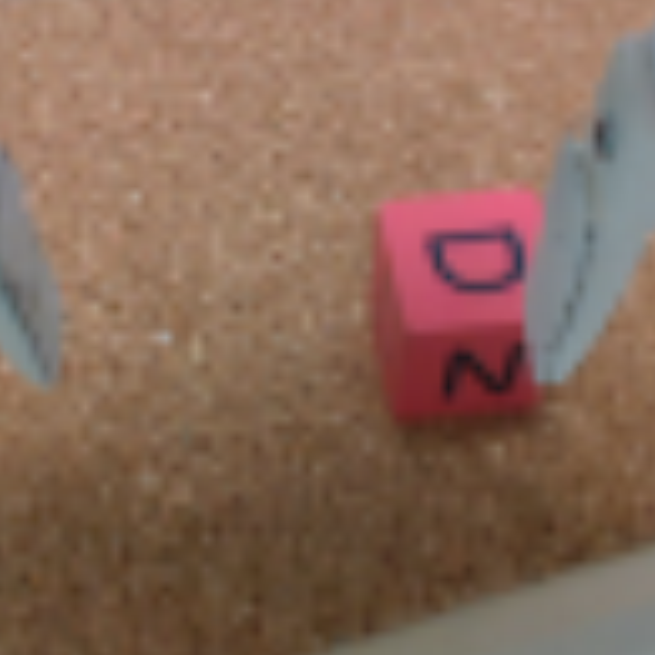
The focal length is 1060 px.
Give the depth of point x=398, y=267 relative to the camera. 0.214 meters
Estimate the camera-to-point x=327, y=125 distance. 0.281 meters
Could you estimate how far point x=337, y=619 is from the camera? 0.210 meters
